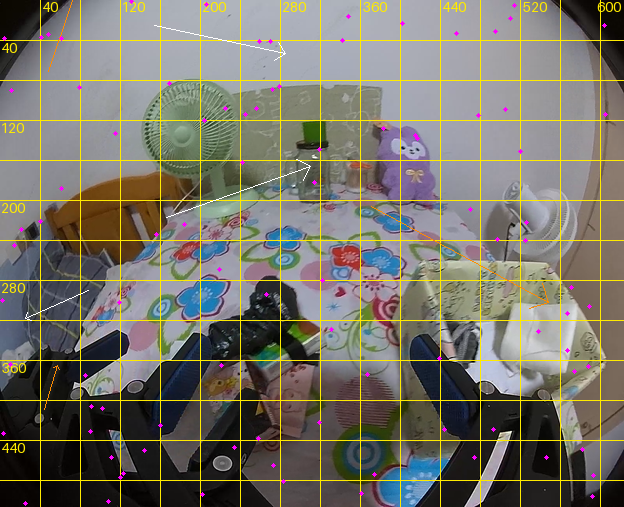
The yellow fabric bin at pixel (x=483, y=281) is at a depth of 19.5 centimetres.
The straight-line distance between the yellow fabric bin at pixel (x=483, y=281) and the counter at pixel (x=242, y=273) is 32.0 centimetres.
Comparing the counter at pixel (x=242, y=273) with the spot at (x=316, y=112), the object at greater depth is the spot at (x=316, y=112).
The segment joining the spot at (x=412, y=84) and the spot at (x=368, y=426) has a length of 71.8 centimetres.
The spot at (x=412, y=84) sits 45.4 centimetres from the camera.
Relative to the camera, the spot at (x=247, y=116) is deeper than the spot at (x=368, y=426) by 35.9 centimetres.
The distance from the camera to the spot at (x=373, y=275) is 33.3 centimetres.
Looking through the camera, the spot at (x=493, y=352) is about 20.1 centimetres away.
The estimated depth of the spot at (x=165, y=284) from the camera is 34.0 centimetres.
